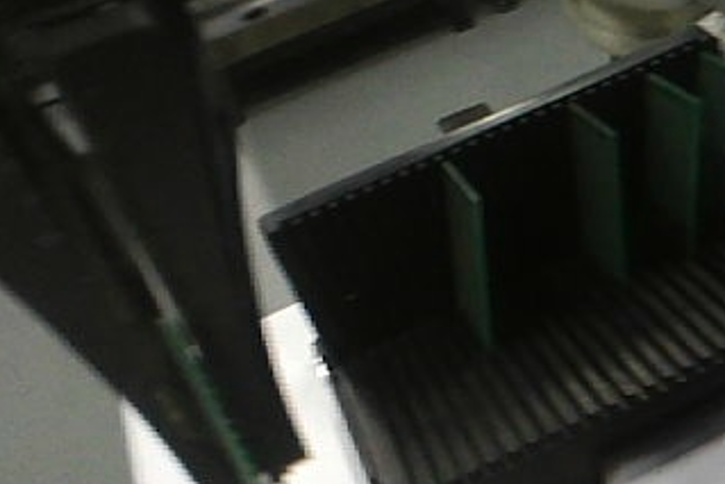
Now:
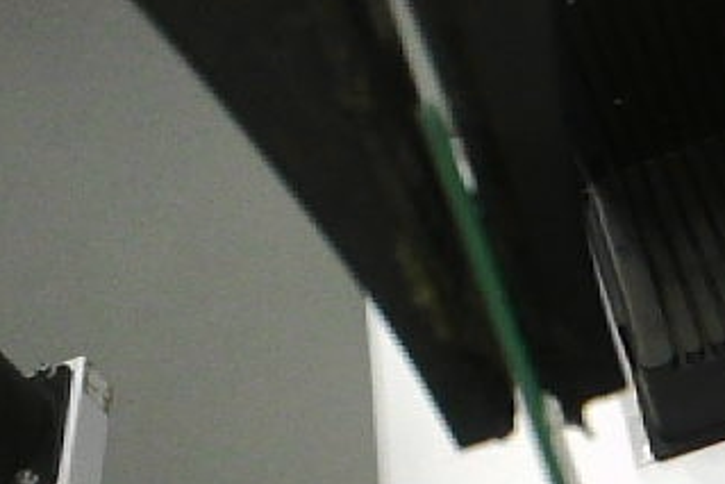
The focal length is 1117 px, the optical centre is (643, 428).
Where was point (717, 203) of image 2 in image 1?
[443, 372]
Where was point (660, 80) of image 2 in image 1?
[384, 277]
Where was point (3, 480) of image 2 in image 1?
out of view
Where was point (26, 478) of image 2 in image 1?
out of view
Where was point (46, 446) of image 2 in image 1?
out of view
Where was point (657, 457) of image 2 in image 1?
out of view
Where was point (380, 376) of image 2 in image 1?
out of view
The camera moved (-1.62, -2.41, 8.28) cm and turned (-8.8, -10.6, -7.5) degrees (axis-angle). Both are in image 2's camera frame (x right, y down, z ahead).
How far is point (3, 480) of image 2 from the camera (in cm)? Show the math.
In image 1: out of view, so can't triangulate
Depth by eye ≈ 49.1 cm
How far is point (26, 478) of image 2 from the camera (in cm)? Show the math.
In image 1: out of view, so can't triangulate
Depth by eye ≈ 49.0 cm
